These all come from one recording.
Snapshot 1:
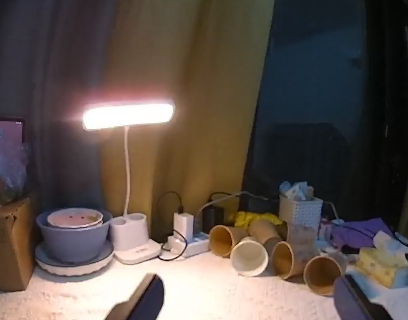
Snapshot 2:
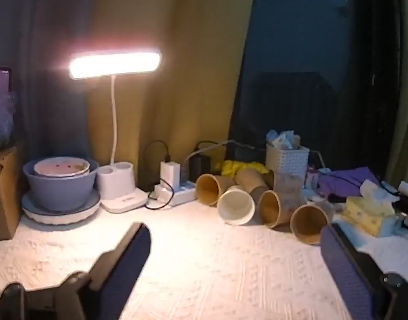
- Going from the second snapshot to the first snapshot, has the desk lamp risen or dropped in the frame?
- dropped
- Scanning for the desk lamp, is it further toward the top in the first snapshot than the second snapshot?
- no
